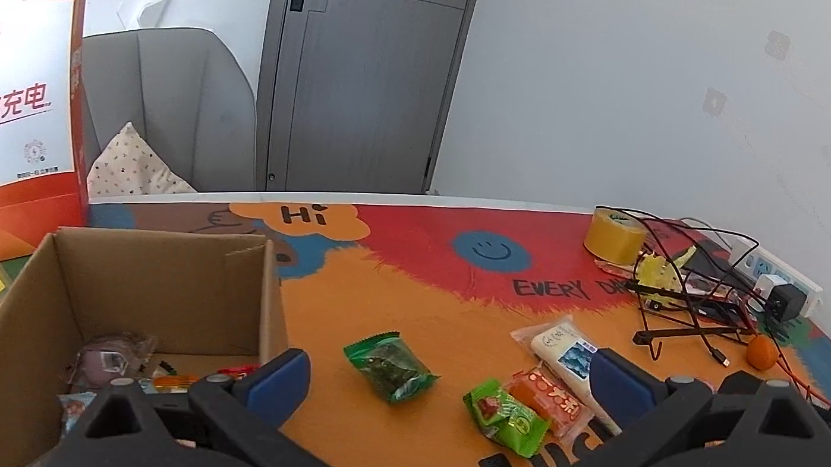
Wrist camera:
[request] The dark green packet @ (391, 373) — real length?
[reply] 5.3 cm
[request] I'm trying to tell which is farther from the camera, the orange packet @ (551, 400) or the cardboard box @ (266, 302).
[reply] The orange packet
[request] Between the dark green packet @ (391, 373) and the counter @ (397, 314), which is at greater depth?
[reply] The counter
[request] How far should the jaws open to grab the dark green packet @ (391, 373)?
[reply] 3.5 cm
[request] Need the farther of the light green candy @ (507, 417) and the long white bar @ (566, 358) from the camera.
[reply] The long white bar
